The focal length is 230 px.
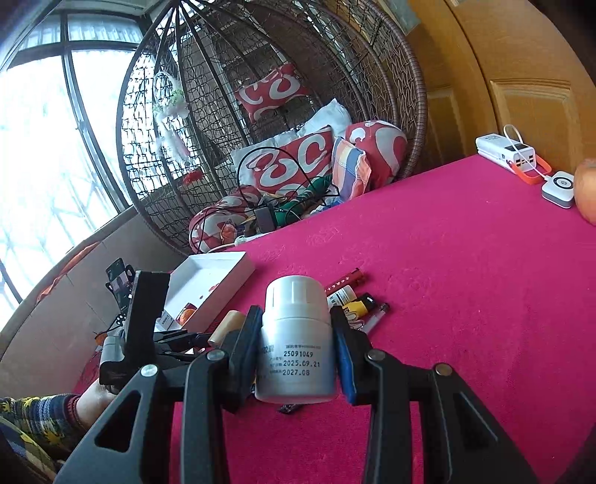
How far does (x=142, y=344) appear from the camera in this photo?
15.0 centimetres

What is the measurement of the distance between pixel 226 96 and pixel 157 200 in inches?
23.45

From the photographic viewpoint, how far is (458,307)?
16.8 cm

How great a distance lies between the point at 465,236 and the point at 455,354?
15.7 centimetres

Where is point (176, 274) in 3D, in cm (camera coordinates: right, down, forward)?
(-30.5, 5.6, 53.2)

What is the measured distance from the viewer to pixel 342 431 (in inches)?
5.32

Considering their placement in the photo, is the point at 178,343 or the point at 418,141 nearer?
the point at 178,343

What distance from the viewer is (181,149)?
2.242ft

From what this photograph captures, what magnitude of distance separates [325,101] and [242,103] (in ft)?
1.251

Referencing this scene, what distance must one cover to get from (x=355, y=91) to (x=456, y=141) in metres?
0.431

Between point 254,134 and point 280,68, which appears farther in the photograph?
point 254,134

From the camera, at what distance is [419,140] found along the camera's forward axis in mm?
399

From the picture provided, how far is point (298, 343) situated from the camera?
81 millimetres

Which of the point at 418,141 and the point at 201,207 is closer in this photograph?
the point at 418,141

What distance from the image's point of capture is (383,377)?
61 mm

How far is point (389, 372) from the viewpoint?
62 mm

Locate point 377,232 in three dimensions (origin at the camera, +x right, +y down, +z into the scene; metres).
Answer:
(0.124, -0.031, 0.334)

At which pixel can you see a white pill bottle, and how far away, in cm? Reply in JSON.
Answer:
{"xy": [296, 342], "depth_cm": 8.1}
